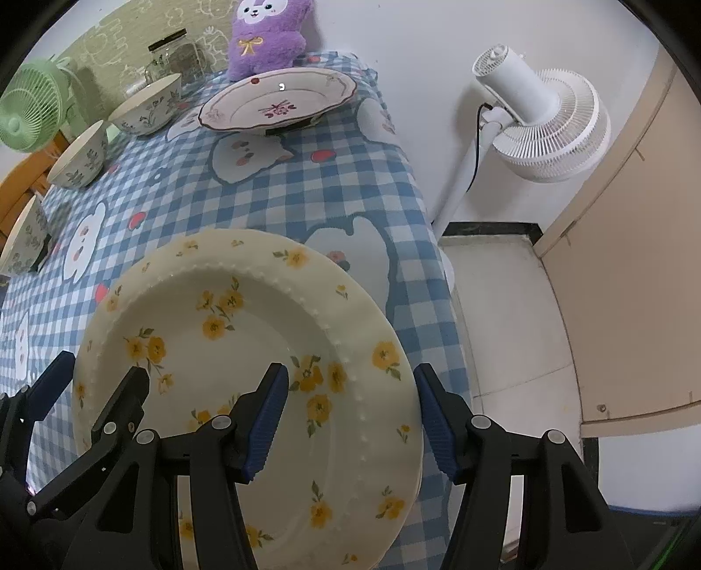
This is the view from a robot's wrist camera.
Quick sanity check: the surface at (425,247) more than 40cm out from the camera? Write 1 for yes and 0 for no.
0

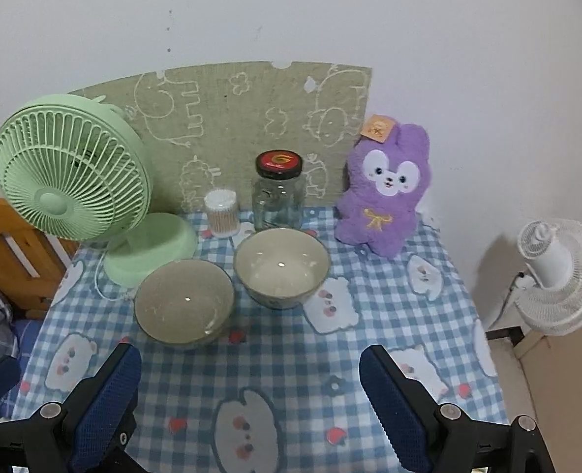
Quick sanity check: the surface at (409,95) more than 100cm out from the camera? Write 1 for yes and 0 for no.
0

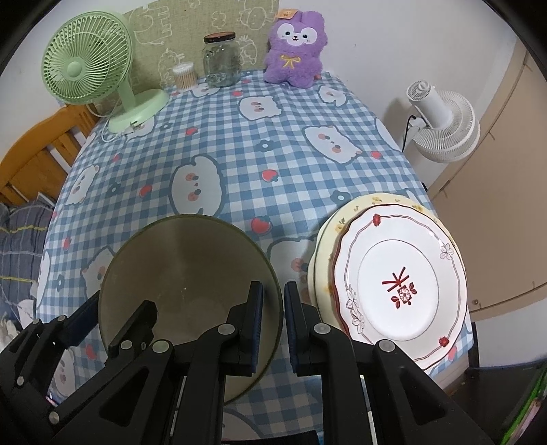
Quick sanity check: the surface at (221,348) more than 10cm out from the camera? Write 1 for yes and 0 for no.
0

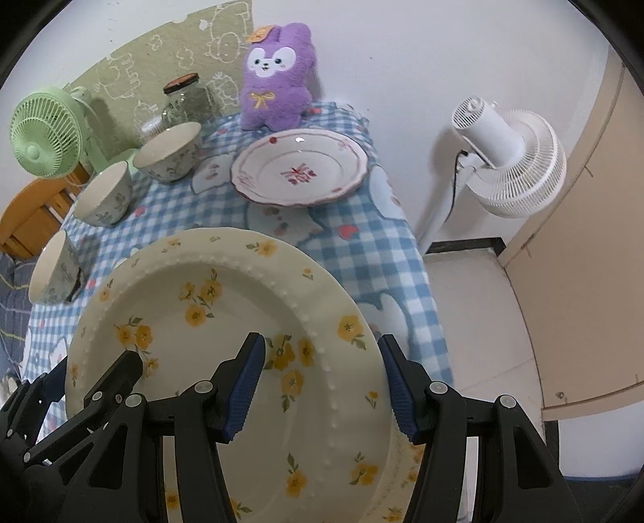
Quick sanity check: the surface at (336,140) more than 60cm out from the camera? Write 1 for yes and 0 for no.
0

